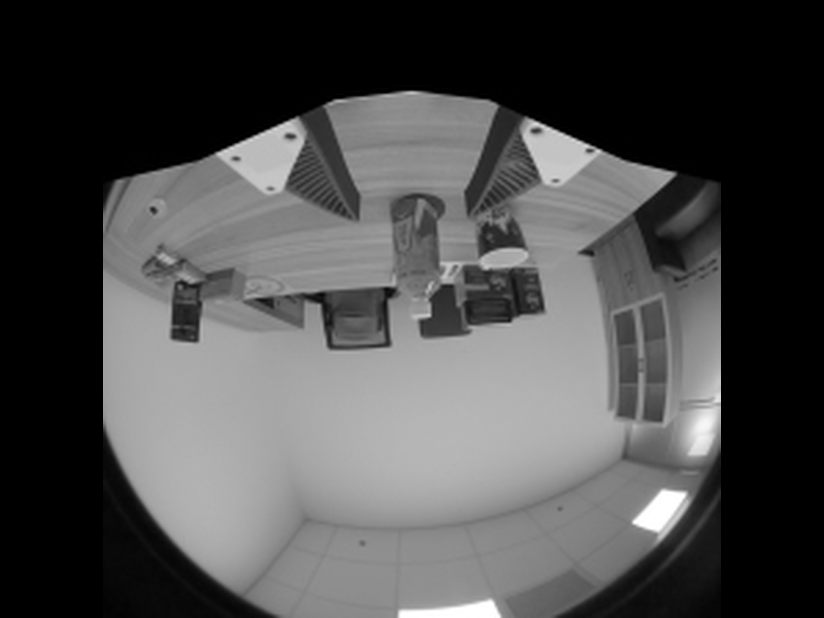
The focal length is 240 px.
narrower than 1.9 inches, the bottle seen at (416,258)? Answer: no
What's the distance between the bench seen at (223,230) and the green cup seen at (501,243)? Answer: 20.3 inches
